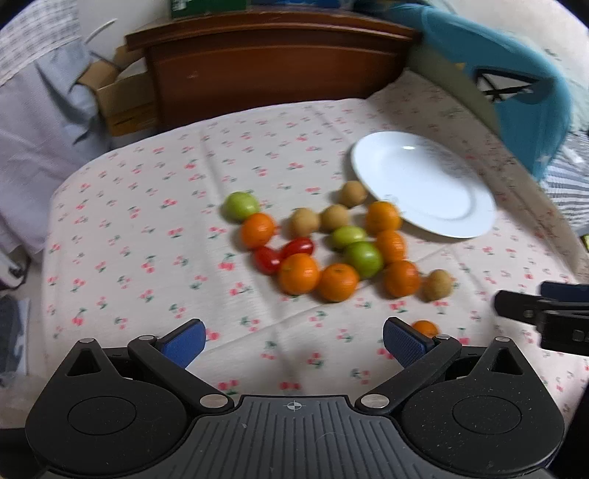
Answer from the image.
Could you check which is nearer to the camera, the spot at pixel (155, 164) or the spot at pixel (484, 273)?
the spot at pixel (484, 273)
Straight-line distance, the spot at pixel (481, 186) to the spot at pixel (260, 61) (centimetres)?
around 38.8 centimetres
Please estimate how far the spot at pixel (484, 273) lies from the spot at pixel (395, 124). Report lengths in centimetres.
around 29.8 centimetres
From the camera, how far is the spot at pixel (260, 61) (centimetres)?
around 35.9 centimetres
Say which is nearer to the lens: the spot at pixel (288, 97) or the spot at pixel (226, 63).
the spot at pixel (226, 63)
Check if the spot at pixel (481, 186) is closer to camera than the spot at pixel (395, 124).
yes
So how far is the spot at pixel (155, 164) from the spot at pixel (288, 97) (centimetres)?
around 26.3 centimetres
